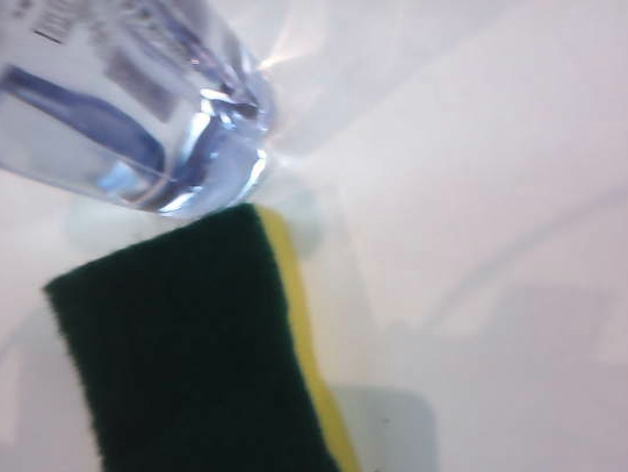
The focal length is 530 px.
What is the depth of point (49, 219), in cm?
19.7
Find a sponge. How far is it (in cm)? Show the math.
Position in the image: (229, 462)
Edges: (98, 443), (317, 376)
Size in pixels = sqrt((317 - 98)^2 + (443 - 376)^2) = 229 px
Physical size: about 6.7 cm
Depth = focal length * physical size / size in pixels = 530 * 6.7 / 229 = 15.5 cm
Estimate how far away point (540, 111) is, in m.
0.15
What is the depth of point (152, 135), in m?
0.12
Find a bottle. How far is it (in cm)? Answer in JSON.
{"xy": [132, 104], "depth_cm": 10.6}
